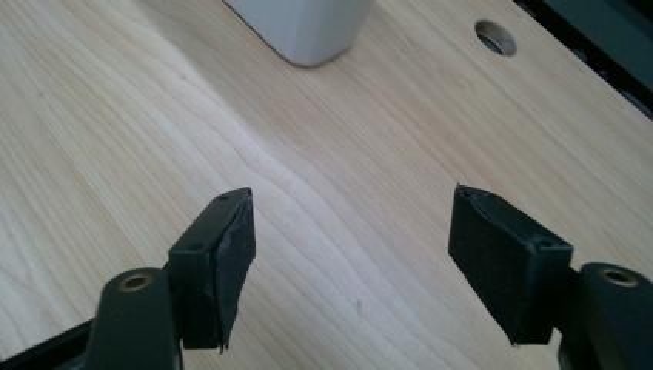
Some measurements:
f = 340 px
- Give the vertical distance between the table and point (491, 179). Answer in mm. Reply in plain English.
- Point (491, 179) is 0 mm above the table.
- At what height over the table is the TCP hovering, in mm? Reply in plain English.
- The fingertips are 73 mm off the table.
